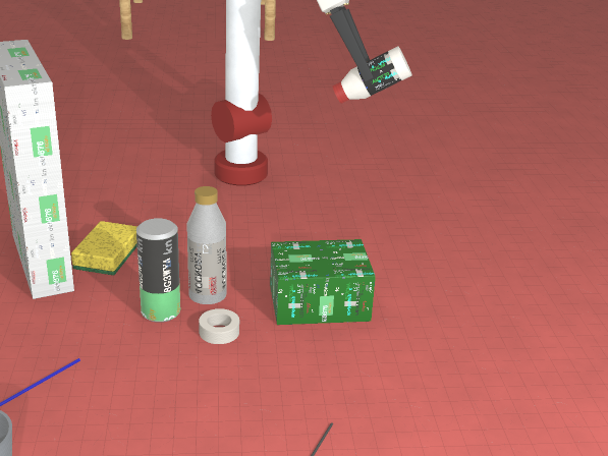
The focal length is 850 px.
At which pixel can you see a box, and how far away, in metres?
(32, 165), 1.081 metres

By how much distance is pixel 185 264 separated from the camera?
4.161 feet

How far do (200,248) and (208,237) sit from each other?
0.069ft

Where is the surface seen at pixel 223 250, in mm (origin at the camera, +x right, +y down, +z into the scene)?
(-109, 31, 1153)

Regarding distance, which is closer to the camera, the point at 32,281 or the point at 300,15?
the point at 32,281

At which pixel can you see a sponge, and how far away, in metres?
(105, 248), 1.242 metres

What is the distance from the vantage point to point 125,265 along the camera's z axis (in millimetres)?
1259

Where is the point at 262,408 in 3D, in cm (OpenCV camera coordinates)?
(-4.9, 21.1, 99.4)

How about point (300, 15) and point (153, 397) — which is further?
point (300, 15)

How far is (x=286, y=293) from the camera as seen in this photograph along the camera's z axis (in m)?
1.119

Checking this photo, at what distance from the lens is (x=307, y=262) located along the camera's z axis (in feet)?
3.761

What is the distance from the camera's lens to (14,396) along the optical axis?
38.90 inches

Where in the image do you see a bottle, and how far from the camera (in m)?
(382,78), 1.174 m

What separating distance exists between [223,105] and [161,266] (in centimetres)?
44.8

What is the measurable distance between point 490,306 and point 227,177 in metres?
0.534

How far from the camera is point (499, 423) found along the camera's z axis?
99.0 centimetres

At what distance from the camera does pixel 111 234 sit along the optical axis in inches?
50.35

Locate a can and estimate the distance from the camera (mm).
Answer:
(159, 270), 1092 mm

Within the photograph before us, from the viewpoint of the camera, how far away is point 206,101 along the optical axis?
1868 millimetres

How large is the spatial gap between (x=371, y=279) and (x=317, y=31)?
1.403 metres
